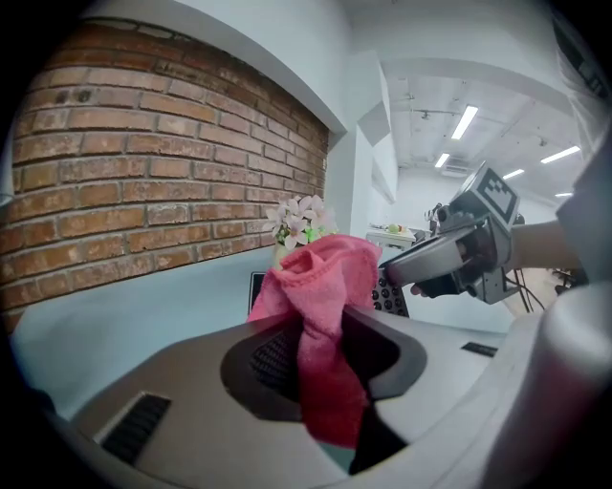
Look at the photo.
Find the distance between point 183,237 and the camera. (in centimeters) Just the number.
30.8

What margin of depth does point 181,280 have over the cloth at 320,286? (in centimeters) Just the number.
17.0

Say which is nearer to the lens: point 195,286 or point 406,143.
point 195,286

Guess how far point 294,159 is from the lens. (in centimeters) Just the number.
60.2

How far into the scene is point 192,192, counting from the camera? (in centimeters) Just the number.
30.9

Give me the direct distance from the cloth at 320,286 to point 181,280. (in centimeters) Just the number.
35.4

